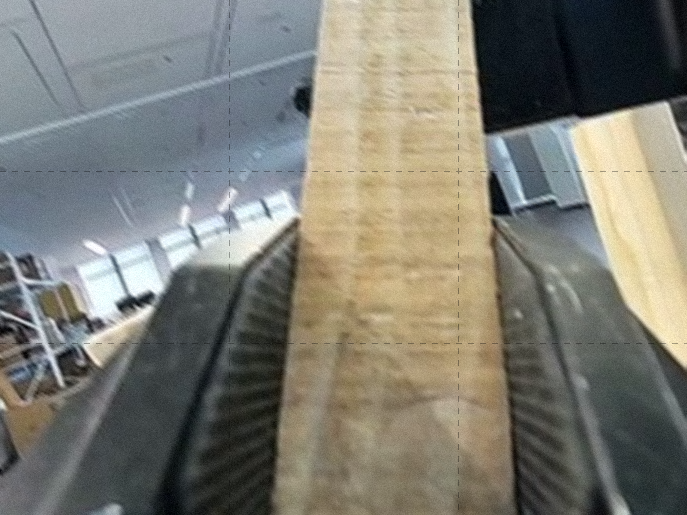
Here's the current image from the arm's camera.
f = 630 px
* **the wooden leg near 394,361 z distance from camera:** 3 inches
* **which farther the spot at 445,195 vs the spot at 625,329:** the spot at 445,195
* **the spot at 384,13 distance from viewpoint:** 5 inches
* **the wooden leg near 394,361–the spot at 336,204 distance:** 1 inch
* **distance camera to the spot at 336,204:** 4 inches
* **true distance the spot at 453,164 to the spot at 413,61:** 1 inch
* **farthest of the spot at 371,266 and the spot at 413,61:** the spot at 413,61
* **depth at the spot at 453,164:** 4 inches
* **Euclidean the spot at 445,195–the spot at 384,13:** 2 inches
